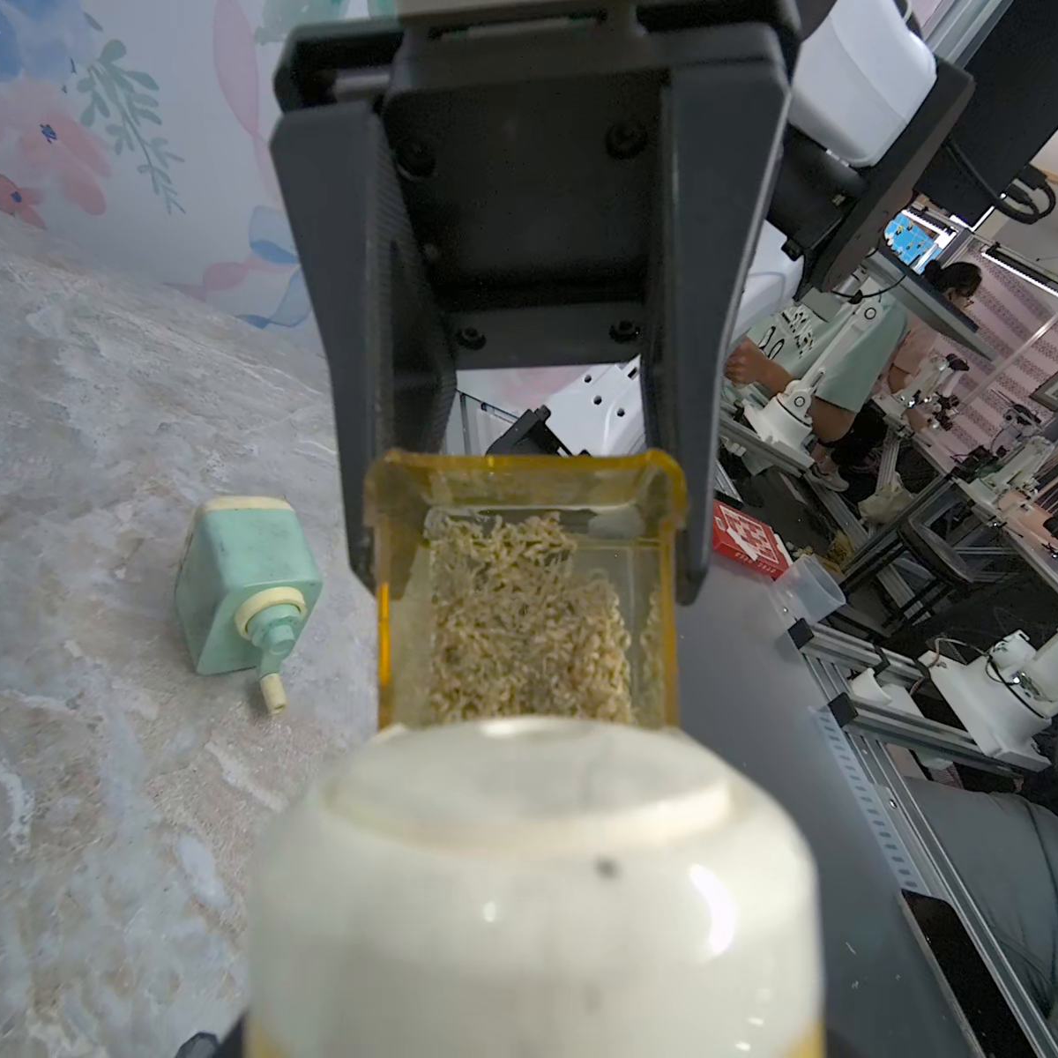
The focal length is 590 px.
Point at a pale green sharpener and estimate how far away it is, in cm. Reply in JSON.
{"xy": [247, 589], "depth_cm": 30.2}
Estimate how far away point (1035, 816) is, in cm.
85.5
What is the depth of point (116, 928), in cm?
25.0
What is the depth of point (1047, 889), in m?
0.765
